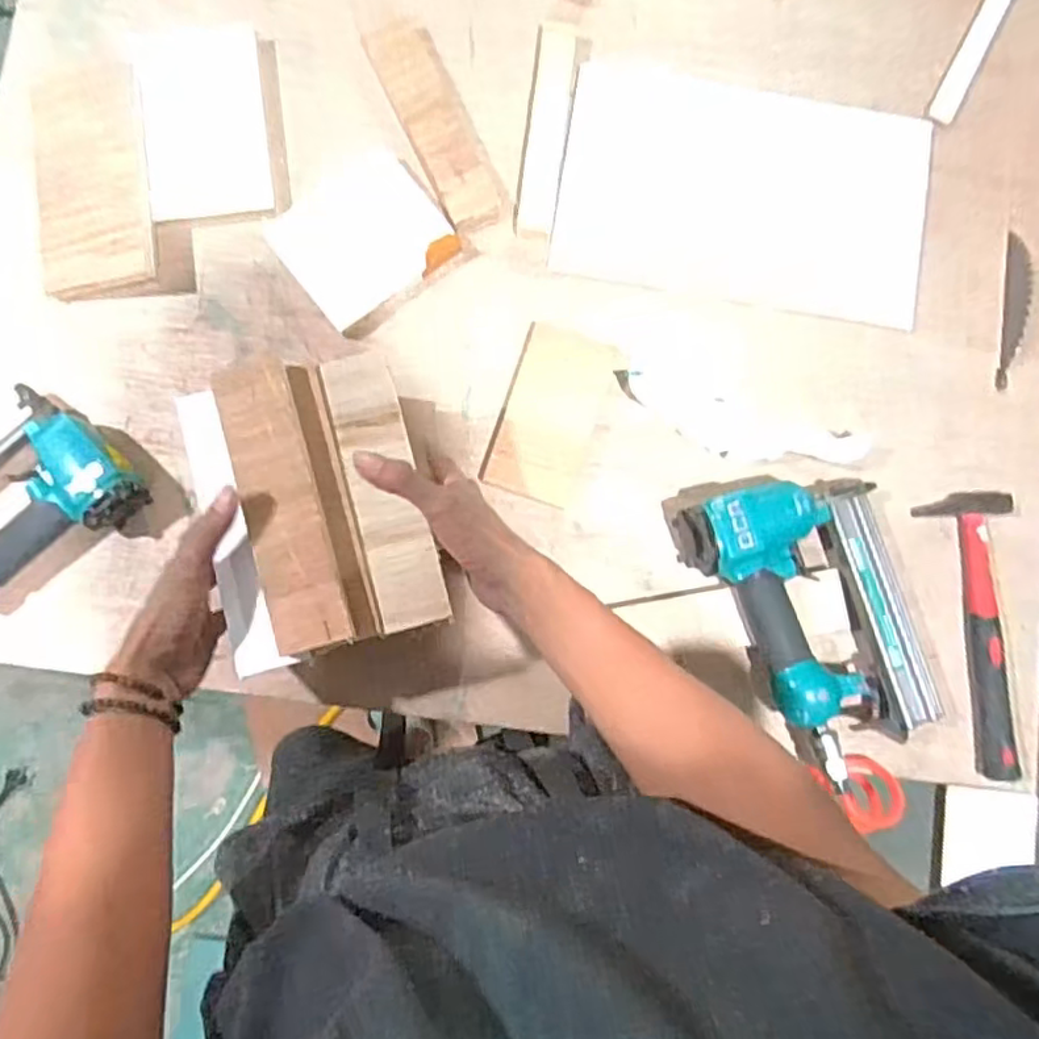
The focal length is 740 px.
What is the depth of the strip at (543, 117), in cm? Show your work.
Endpoints: (561, 25), (532, 237)
True size: about 19.4 cm
Apparent size = sqrt((561 - 532)^2 + (237 - 25)^2) = 214 px
Distance = focal length * true size / apparent size = 740 * 19.4 / 214 = 67.1 cm
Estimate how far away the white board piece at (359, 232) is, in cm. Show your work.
Endpoints: (300, 286), (423, 188)
True size: about 13.9 cm
Apparent size = sqrt((423 - 300)^2 + (286 - 188)^2) = 157 px
Distance = focal length * true size / apparent size = 740 * 13.9 / 157 = 65.5 cm
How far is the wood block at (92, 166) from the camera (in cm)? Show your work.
Endpoints: (81, 65), (101, 294)
True size: about 19.9 cm
Apparent size = sqrt((101 - 81)^2 + (294 - 65)^2) = 230 px
Distance = focal length * true size / apparent size = 740 * 19.9 / 230 = 64.0 cm
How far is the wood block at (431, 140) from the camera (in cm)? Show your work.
Endpoints: (387, 23), (488, 227)
True size: about 20.3 cm
Apparent size = sqrt((488 - 387)^2 + (227 - 23)^2) = 228 px
Distance = focal length * true size / apparent size = 740 * 20.3 / 228 = 65.9 cm
